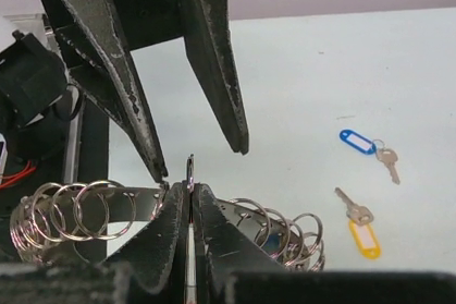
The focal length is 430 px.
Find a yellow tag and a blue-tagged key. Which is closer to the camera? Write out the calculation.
Yellow tag: pixel (362, 233), depth: about 45.3 cm
Blue-tagged key: pixel (356, 141), depth: about 53.8 cm
Compare the depths: 45.3 < 53.8
Answer: yellow tag
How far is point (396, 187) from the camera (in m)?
0.492
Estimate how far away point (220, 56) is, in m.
0.153
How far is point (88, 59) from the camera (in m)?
0.172
